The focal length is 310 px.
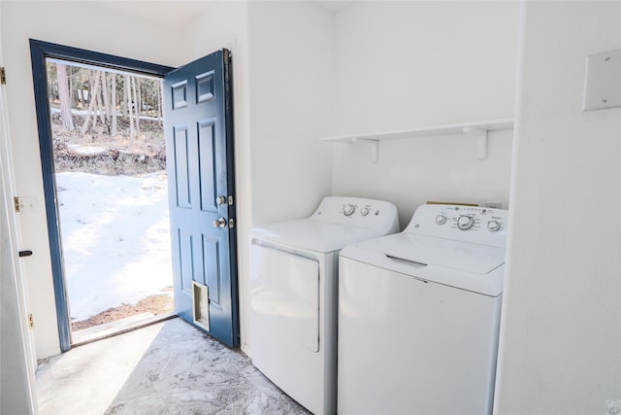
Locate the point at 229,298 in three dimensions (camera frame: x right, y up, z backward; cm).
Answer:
(-57, -64, -218)

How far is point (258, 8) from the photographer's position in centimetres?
190

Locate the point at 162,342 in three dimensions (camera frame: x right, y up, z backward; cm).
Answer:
(-112, -102, -235)

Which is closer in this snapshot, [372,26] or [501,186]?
[501,186]

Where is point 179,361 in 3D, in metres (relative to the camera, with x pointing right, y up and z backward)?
(-0.90, -1.05, -2.13)

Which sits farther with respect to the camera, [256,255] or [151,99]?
[151,99]

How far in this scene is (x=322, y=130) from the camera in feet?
7.84

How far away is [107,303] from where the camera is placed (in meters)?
3.15

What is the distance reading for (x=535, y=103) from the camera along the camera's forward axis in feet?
2.11

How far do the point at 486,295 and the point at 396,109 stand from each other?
1394 millimetres

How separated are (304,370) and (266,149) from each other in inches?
52.6

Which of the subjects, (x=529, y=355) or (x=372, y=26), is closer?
(x=529, y=355)

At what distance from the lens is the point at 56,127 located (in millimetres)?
3715

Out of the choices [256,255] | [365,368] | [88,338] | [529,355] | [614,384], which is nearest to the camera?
[614,384]

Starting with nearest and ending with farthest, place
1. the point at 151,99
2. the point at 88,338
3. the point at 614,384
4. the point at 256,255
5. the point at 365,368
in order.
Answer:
the point at 614,384, the point at 365,368, the point at 256,255, the point at 88,338, the point at 151,99

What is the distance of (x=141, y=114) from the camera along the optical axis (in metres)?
4.24

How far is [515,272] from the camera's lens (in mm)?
690

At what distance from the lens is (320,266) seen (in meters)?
1.53

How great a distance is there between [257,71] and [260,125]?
33 cm

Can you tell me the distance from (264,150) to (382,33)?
3.63 feet

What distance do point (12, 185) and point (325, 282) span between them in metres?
1.85

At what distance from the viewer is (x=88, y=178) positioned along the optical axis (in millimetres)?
3957

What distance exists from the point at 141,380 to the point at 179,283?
881 millimetres
